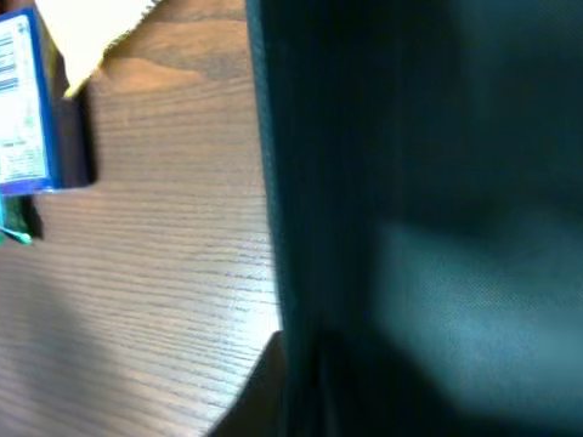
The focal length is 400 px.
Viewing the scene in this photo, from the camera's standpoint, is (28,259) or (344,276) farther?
(28,259)

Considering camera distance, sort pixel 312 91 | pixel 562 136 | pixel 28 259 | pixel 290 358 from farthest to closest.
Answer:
pixel 28 259 → pixel 312 91 → pixel 562 136 → pixel 290 358

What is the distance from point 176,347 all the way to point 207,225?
61 mm

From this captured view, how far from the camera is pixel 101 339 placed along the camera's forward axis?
0.661 feet

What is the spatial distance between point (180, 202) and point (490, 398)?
14.1 centimetres

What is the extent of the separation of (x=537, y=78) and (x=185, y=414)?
196mm

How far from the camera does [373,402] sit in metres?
0.147

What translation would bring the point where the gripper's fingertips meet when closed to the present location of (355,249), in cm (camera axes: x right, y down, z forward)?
(2.1, -2.3, 4.6)

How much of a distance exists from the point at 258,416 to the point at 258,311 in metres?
0.104

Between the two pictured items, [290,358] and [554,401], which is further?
[554,401]

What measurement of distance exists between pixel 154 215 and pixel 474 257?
132mm

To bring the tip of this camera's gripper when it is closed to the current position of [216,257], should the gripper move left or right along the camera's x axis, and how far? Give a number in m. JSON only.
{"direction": "left", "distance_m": 0.034}

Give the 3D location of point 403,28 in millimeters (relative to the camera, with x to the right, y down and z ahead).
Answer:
(37, -62, 127)

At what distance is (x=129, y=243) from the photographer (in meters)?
0.186

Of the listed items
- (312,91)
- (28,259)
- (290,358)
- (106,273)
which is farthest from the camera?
(28,259)

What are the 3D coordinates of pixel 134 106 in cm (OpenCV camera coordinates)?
(-7.0, -5.0, 17.6)

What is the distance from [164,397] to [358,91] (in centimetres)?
16.4

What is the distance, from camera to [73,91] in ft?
0.550

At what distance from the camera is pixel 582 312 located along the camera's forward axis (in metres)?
0.120

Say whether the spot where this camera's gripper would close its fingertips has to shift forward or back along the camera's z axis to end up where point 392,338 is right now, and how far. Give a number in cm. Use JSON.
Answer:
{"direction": "forward", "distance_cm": 4.7}

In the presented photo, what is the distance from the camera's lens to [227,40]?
0.155 m

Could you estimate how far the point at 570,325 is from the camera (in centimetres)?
12.2

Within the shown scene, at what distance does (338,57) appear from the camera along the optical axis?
13.7 centimetres

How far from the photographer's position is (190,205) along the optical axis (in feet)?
0.560

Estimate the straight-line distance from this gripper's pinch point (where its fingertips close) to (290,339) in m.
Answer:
0.009

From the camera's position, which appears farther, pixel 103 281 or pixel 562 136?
pixel 103 281

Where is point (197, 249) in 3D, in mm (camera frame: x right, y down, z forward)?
(-41, 13, 172)
